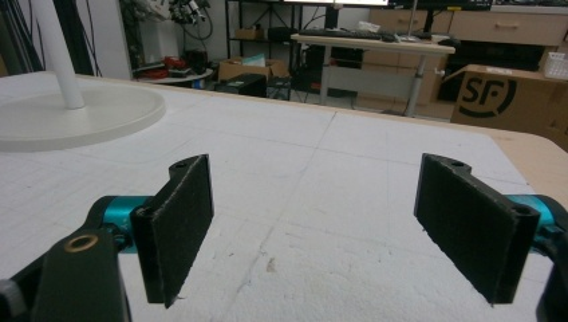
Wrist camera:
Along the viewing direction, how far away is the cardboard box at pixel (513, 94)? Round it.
1.4 m
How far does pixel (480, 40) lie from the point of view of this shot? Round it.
2.1 m
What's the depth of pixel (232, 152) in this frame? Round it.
0.3 m
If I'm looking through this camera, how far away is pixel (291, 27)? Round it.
2.9 m
